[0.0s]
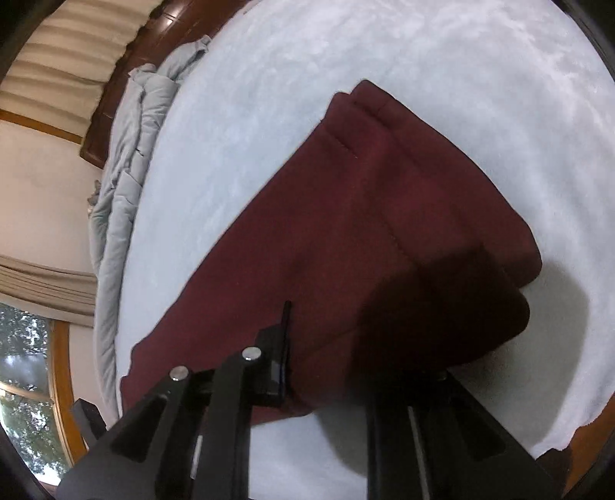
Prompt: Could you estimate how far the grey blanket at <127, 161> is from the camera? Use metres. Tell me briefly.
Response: Estimated at 0.775 m.

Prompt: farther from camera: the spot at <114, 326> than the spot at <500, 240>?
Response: yes

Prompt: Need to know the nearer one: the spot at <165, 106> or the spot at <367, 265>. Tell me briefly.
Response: The spot at <367, 265> is nearer.

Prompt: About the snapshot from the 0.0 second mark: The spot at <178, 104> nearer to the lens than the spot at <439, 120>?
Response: no

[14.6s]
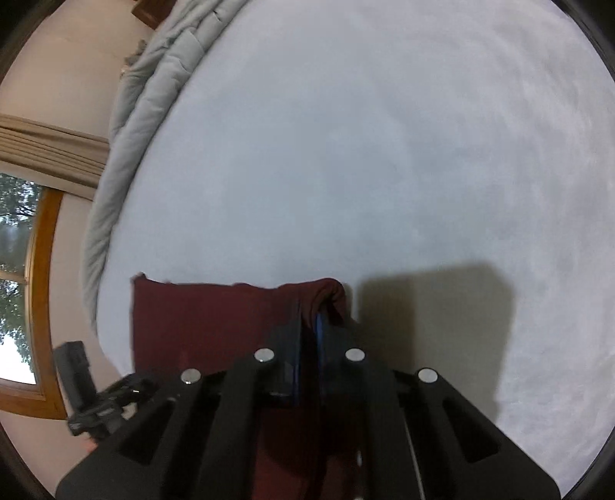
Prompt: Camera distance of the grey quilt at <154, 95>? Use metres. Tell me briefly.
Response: Roughly 0.489 m.

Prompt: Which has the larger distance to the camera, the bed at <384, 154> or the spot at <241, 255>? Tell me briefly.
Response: The spot at <241, 255> is farther.

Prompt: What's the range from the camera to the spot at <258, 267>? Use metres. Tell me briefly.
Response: Approximately 0.214 m.

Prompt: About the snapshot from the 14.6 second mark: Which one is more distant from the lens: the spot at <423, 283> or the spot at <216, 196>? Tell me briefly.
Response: The spot at <216, 196> is the farther one.

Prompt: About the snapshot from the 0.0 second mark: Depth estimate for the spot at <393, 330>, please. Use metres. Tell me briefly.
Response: Around 0.090 m.

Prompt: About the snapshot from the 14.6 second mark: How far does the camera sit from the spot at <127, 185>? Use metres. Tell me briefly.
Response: The spot at <127, 185> sits about 0.582 m away.

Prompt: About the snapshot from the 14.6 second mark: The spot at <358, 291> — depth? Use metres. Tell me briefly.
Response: About 0.150 m from the camera.

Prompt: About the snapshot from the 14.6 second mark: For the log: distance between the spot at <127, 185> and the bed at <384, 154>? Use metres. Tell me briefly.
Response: Best guess: 0.791 m.

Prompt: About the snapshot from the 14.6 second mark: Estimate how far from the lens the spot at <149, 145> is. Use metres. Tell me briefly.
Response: The depth is 0.565 m.

